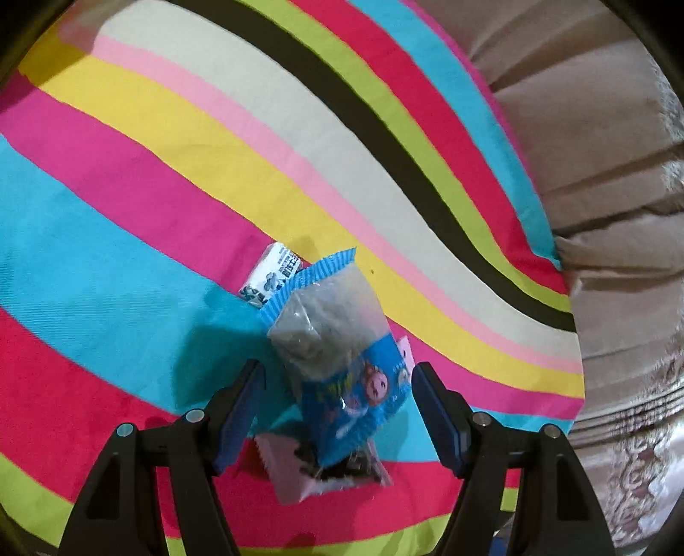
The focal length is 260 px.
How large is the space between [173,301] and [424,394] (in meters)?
0.114

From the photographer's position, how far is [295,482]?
0.315ft

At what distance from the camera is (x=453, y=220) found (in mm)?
296

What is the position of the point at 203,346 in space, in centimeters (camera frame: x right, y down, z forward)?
(-6.0, 2.3, 10.6)

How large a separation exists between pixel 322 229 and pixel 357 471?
0.150m

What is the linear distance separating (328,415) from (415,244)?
188 millimetres

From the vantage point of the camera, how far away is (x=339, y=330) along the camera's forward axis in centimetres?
12.1

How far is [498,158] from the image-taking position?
0.938 feet

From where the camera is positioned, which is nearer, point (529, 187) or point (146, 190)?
point (146, 190)

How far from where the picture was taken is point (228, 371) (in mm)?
111

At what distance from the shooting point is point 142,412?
7.9 cm

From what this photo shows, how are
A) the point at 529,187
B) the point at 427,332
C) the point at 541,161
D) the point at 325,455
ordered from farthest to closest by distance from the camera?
the point at 529,187 > the point at 541,161 > the point at 427,332 > the point at 325,455

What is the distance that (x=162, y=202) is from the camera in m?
0.102

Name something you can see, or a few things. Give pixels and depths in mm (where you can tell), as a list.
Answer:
- pink packet [299, 479]: 97 mm
- clear window [338, 364]
- white packet [274, 274]: 123 mm
- striped tablecloth [128, 240]: 89 mm

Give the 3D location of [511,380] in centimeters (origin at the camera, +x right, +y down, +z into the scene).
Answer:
(25.8, 12.7, 31.2)

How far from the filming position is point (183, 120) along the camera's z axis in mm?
109

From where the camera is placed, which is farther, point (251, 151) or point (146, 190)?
point (251, 151)

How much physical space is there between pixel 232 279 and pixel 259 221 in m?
0.039
